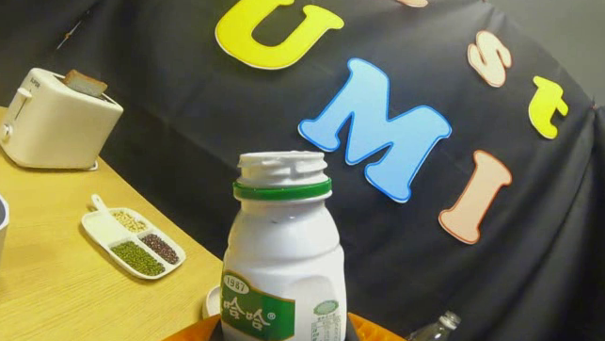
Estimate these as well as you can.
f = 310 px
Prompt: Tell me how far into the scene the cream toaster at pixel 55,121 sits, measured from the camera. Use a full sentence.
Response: The camera's distance to the cream toaster at pixel 55,121 comes out to 45.1 centimeters.

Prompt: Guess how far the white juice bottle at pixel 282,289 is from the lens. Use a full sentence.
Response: The camera depth at the white juice bottle at pixel 282,289 is 9.4 centimeters.

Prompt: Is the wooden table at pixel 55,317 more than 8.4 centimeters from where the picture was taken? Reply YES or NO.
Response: YES

